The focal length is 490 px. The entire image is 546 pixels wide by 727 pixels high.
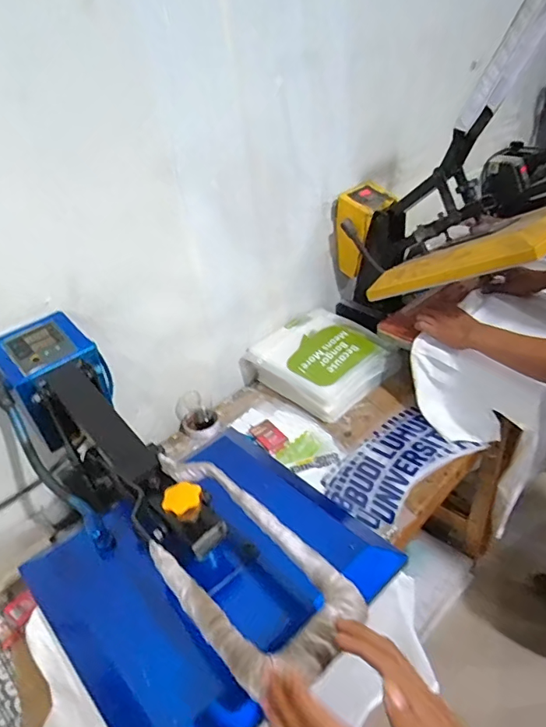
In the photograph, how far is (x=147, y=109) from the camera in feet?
2.686

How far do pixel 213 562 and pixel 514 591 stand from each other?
122.1cm

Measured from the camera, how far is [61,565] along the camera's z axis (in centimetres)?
63.7

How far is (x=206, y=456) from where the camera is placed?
2.462 ft

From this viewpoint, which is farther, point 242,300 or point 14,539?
point 242,300

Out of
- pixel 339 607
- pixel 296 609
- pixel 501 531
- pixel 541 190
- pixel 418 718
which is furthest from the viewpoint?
pixel 541 190

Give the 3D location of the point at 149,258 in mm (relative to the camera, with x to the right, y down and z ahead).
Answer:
(-230, -194, 937)

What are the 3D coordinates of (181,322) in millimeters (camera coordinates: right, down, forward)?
(-191, -82, 1045)

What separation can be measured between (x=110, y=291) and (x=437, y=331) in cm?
65.6

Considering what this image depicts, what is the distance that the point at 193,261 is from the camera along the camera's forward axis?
1006mm

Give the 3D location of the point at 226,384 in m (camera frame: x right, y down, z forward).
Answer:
(-0.112, 0.054, 1.190)

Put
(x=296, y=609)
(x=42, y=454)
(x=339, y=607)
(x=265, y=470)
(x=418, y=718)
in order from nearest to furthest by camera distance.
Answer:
(x=418, y=718), (x=339, y=607), (x=296, y=609), (x=265, y=470), (x=42, y=454)

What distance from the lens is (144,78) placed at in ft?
2.606

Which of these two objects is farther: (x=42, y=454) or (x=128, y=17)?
(x=42, y=454)

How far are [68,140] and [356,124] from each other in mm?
742

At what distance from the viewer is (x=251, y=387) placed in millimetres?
1259

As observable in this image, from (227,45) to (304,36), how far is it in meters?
0.182

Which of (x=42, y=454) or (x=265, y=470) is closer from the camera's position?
(x=265, y=470)

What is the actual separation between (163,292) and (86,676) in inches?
26.17

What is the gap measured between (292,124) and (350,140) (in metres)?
0.231

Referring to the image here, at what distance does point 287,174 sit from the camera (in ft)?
3.596

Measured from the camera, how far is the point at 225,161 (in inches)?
37.74

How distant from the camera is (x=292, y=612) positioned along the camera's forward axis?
606mm
